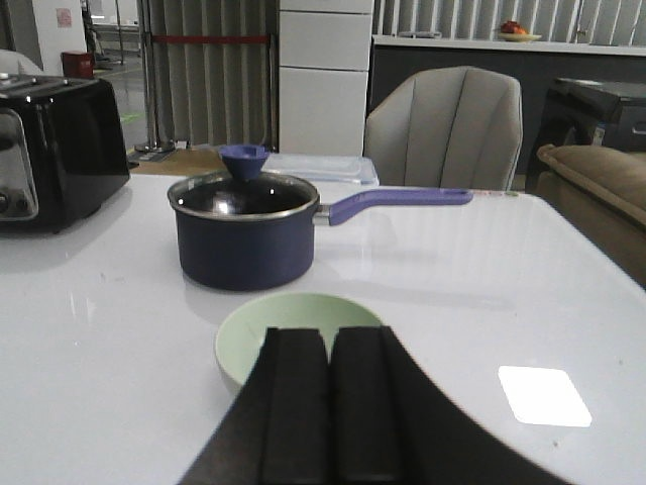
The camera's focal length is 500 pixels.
Prompt: Camera-to-spot at pixel (594, 299) range? Report lengths in metres.
Response: 0.566

Prompt: Which has the lower depth value, the spot at pixel (118, 412) or the spot at pixel (103, 222)?
Response: spot at pixel (118, 412)

Prompt: How far does the camera sit from the spot at pixel (595, 267)? Report lengths in metres.
Response: 0.644

Prompt: depth from camera for the spot at pixel (126, 255)
Report lengths in metres.
Response: 0.621

Prompt: Need depth of the spot at pixel (257, 203) from the camera. Report lengths in metres.
Response: 0.601

